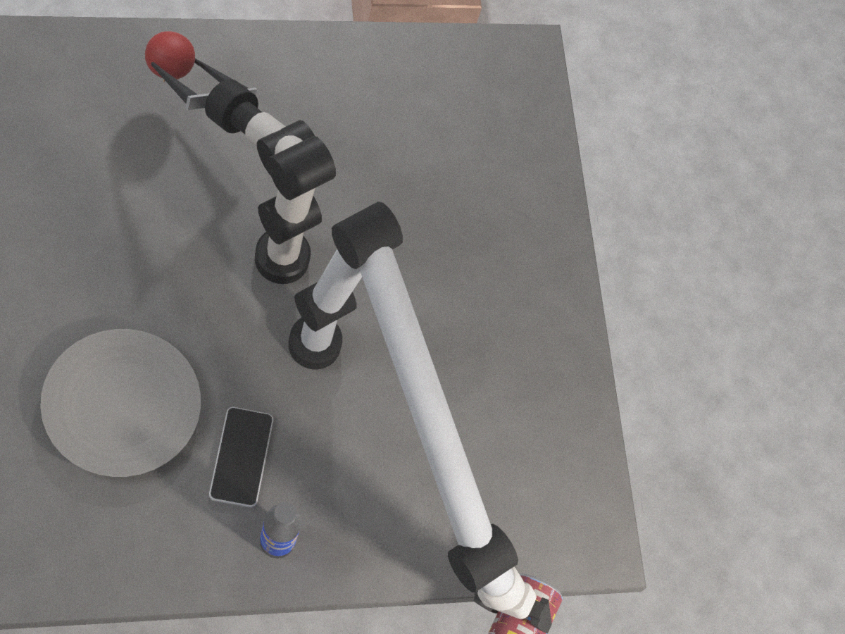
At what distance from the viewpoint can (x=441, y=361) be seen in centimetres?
226.5

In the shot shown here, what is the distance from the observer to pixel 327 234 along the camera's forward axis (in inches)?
91.29

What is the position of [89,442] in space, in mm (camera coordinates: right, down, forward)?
(-481, 182, 2116)

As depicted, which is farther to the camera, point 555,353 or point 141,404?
point 555,353

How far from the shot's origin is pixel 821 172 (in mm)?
3563

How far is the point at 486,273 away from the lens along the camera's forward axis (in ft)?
7.670

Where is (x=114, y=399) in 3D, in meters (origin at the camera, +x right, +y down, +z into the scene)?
(-0.453, 0.121, 2.150)

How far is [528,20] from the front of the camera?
11.807 ft

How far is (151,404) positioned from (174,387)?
0.043 meters

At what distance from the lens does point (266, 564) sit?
209.4 centimetres

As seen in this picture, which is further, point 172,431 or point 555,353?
point 555,353

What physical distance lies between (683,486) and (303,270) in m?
1.264

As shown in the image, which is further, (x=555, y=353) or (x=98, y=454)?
(x=555, y=353)

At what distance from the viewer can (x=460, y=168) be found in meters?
2.408

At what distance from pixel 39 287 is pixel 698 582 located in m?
1.583

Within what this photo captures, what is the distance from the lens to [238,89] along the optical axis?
2.188 metres

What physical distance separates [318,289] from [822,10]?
223.2 cm

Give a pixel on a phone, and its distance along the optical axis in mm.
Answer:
[241, 457], 2142 mm
